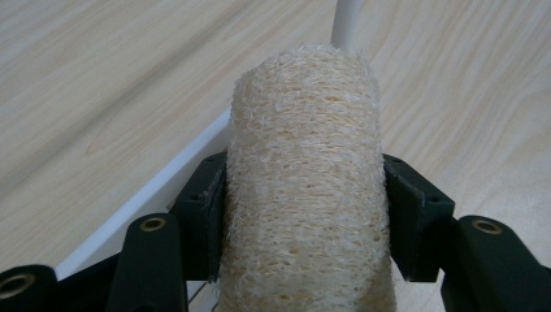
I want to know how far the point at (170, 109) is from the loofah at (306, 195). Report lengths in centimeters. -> about 12 cm
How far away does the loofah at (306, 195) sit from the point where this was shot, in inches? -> about 2 in
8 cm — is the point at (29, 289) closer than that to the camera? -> yes
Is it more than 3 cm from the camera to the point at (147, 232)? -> yes
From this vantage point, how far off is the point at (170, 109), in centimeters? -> about 15 cm
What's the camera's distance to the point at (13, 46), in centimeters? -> about 18 cm
